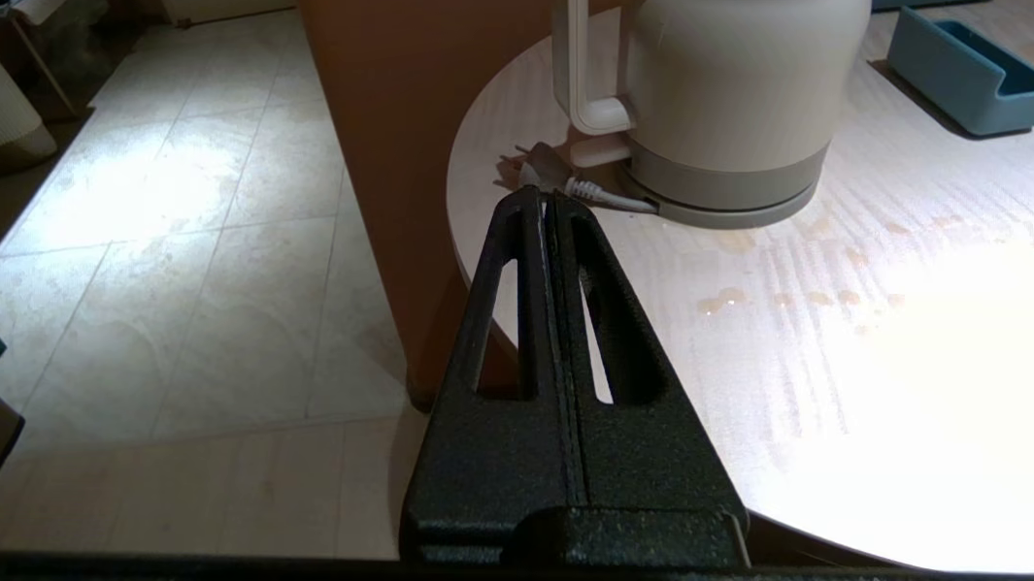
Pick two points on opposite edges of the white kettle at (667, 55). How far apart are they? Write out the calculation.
Real size: about 17.5 cm
Edges: (553, 55), (855, 55)
Size in pixels = 855 - 553 = 302 px
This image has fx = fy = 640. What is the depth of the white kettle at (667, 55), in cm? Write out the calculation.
Distance = focal length * real size / size in pixels = 640 * 17.5 / 302 = 37.1 cm
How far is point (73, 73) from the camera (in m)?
2.42
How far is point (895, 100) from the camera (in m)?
0.53
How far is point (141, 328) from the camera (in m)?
1.52
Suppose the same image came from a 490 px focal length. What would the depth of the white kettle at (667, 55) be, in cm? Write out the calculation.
Distance = focal length * real size / size in pixels = 490 * 17.5 / 302 = 28.4 cm
